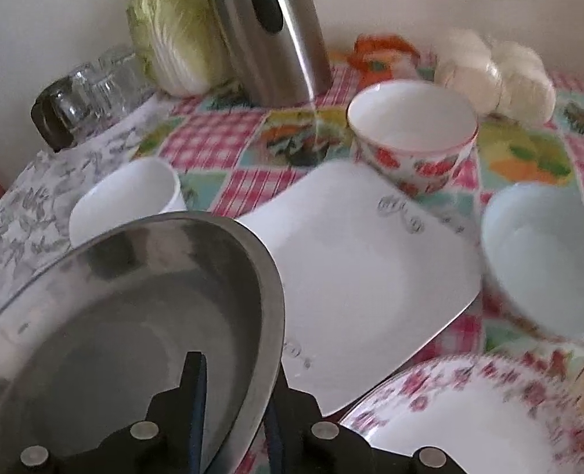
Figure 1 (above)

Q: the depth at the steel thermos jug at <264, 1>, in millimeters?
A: 298
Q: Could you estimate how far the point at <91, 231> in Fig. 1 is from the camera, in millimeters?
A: 301
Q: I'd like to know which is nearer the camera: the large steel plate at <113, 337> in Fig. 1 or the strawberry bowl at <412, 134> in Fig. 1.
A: large steel plate
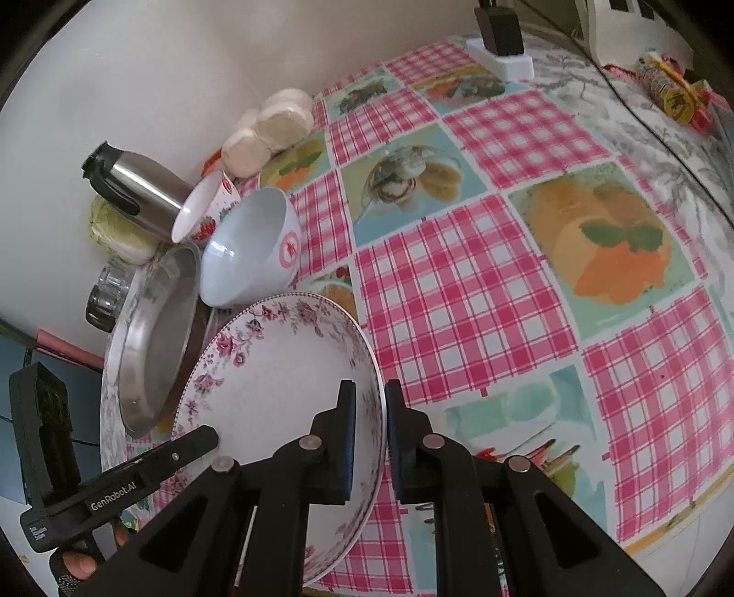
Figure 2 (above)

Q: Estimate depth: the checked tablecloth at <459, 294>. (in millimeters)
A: 170
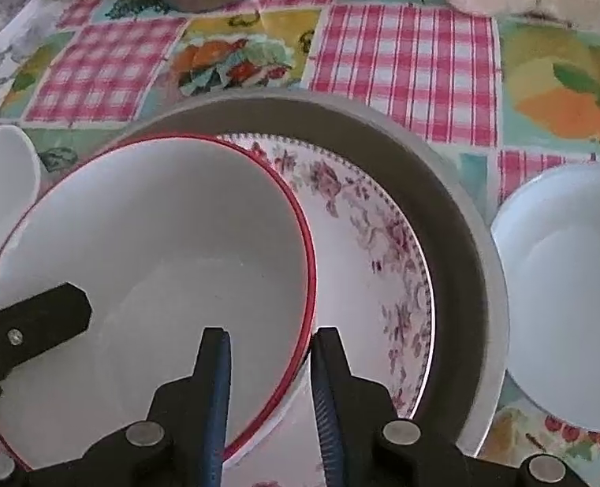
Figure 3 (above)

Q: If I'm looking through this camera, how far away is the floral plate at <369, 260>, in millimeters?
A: 209
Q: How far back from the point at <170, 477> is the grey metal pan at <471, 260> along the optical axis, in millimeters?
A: 110
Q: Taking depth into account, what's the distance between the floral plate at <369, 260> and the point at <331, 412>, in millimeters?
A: 125
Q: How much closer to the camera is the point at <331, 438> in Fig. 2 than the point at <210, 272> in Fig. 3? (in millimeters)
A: 91
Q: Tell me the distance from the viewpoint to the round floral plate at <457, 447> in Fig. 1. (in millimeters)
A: 166
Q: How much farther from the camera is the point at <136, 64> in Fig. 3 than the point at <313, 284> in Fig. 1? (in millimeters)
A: 98
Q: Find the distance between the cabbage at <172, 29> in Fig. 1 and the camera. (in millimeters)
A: 402
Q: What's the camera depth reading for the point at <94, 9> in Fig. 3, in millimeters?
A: 422
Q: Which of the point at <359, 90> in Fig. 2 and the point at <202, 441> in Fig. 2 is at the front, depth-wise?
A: point at <202, 441> in Fig. 2
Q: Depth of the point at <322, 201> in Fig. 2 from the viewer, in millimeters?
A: 265
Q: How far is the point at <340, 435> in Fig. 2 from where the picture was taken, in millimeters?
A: 81
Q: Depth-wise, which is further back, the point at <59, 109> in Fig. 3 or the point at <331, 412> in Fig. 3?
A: point at <59, 109> in Fig. 3
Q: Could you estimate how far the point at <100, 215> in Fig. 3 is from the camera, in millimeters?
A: 154
